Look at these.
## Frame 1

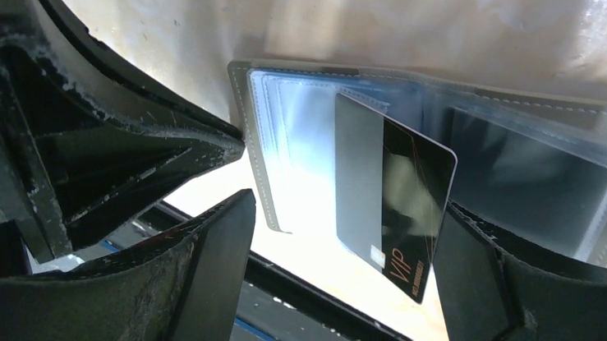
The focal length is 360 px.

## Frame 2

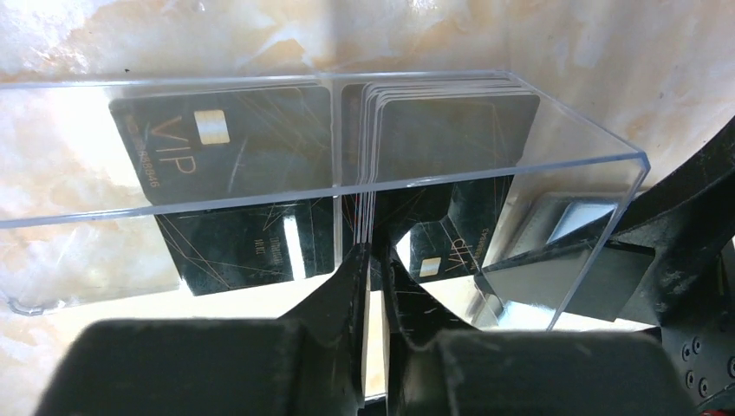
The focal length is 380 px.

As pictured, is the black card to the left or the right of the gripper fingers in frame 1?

right

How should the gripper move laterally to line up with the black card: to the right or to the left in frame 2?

left

